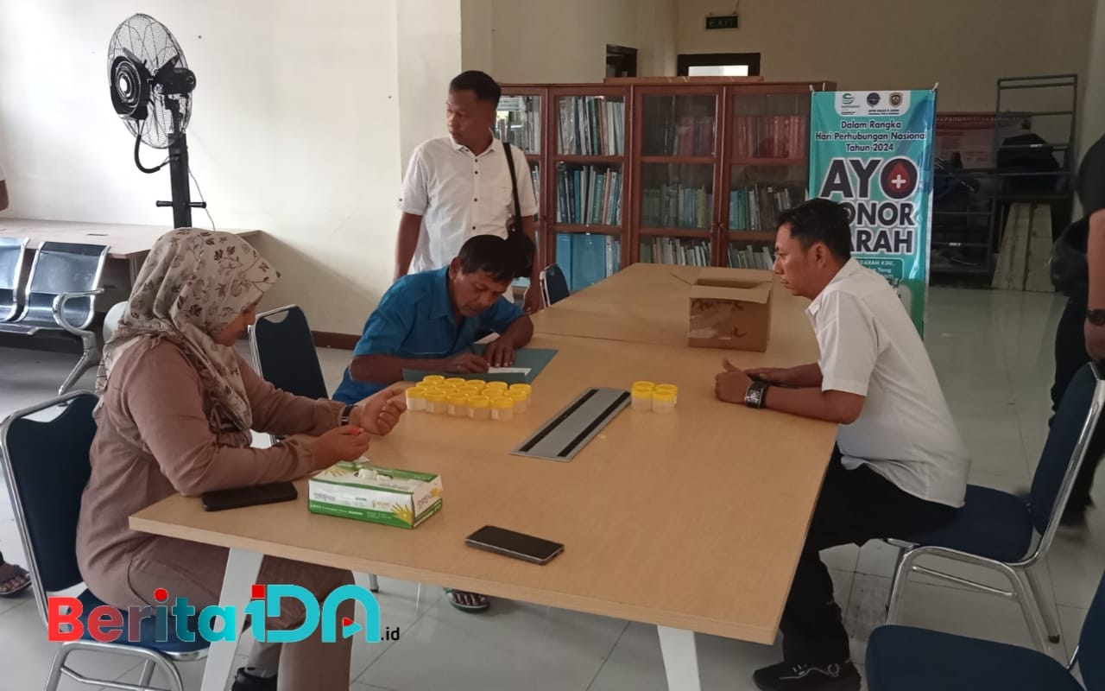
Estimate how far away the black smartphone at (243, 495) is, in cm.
162.4
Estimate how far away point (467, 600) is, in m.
2.621
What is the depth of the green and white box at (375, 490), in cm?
153.8
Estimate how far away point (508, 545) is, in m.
1.440
